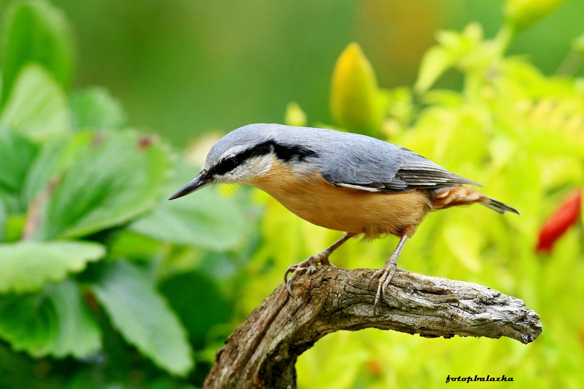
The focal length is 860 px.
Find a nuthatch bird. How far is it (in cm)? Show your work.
Pixel: (338, 185)
Edge pixels: (207, 156), (516, 211)
Size in the image = √((516 - 207)² + (211 - 156)²) = 314 px
Actual size ≈ 12.2 cm
Depth = focal length × actual size / size in the image = 860 × 12.2 / 314 = 33.4 cm
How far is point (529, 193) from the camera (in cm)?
41.4
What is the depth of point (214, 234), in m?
0.440
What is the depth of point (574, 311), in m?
0.443
